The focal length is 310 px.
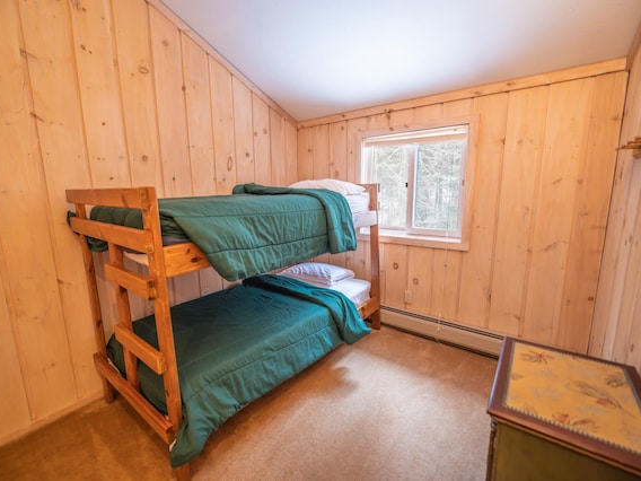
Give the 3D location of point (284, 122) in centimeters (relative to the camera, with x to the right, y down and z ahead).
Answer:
(-35, -116, 301)

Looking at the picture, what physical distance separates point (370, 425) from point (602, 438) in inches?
43.2

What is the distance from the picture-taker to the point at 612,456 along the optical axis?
28.0 inches

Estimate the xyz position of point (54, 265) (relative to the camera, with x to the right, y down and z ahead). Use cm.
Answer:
(-147, 14, 167)

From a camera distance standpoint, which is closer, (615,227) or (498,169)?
(615,227)

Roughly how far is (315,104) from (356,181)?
0.78 meters

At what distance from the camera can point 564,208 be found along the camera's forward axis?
76.8 inches

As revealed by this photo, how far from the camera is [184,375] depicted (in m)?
1.37

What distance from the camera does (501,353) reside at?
114 centimetres

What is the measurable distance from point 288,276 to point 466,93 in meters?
2.01

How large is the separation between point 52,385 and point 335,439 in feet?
5.26

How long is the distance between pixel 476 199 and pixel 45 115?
106 inches

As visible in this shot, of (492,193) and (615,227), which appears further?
(492,193)

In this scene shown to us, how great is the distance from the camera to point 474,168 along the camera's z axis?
2.23 metres

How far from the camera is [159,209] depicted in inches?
48.0

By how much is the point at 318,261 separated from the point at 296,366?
1517 millimetres

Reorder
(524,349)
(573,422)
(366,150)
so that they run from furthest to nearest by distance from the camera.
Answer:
(366,150)
(524,349)
(573,422)

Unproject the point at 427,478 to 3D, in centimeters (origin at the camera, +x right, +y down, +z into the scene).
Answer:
(47, 104, 135)

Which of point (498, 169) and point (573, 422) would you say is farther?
point (498, 169)

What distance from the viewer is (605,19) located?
149 cm

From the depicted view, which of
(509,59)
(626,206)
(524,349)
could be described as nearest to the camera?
(524,349)

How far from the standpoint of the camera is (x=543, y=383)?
982mm

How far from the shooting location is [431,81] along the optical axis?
7.20 feet
